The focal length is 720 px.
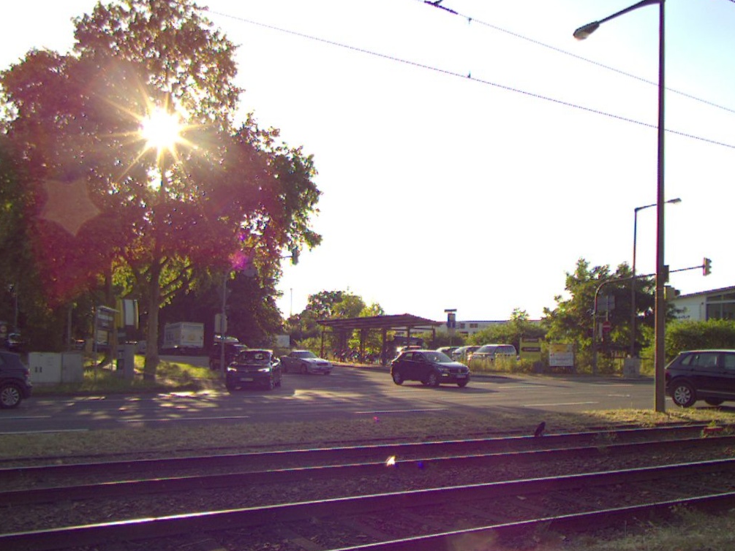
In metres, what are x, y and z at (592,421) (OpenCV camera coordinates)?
(4.61, 2.89, 14.87)

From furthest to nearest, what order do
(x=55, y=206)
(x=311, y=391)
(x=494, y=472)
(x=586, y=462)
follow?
(x=55, y=206)
(x=311, y=391)
(x=586, y=462)
(x=494, y=472)

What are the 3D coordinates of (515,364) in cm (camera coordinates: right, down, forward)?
(917, 536, 4520)

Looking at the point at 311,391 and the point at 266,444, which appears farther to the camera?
the point at 311,391

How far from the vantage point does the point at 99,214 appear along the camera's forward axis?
1419 inches

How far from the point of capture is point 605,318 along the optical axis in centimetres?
4281

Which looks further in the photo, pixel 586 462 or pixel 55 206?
pixel 55 206

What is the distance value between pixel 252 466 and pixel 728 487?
18.1 ft

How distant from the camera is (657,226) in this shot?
18098 mm

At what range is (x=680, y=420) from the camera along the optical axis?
15182mm

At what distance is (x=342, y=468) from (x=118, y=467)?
9.37ft

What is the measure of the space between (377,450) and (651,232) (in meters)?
10.6

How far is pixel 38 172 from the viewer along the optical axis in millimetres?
35227

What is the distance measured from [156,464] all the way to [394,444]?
386cm

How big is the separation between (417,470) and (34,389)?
1389 cm

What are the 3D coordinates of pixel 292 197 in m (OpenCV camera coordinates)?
(-4.27, -4.13, 40.42)

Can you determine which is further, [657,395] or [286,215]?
[286,215]

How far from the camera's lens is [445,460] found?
32.0 feet

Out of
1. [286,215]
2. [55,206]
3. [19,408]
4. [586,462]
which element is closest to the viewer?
[586,462]

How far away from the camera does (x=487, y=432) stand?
12.2 m

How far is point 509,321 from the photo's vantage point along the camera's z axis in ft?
233

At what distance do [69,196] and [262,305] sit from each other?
47980mm

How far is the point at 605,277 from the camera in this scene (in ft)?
153
